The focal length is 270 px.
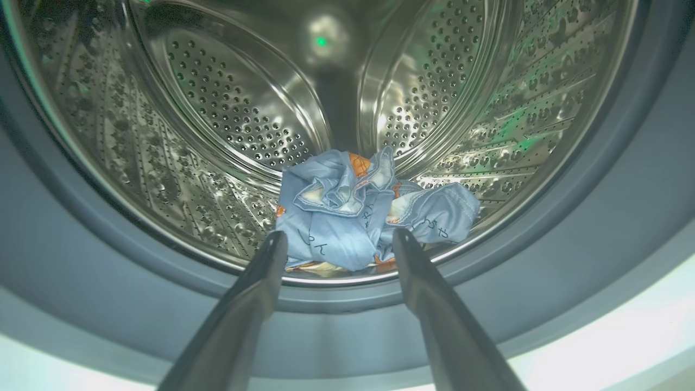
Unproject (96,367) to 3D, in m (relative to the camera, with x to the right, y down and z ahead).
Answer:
(-0.117, 0.085, 0.119)

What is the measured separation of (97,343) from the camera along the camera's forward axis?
4.98 inches

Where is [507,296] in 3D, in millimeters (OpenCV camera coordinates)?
(95, 64, 154)

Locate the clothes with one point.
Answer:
[348,217]

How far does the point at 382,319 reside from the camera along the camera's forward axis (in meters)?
0.19

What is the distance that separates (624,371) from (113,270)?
1.045ft

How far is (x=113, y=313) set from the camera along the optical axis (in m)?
0.14

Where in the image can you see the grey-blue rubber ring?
[598,217]

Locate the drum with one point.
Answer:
[217,119]

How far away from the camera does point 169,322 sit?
0.533 ft

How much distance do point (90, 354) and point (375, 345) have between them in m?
0.16

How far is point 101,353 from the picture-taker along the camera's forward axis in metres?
0.12

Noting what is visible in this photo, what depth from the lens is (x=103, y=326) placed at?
134 millimetres

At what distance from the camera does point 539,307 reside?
0.447ft

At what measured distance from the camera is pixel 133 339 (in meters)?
0.14
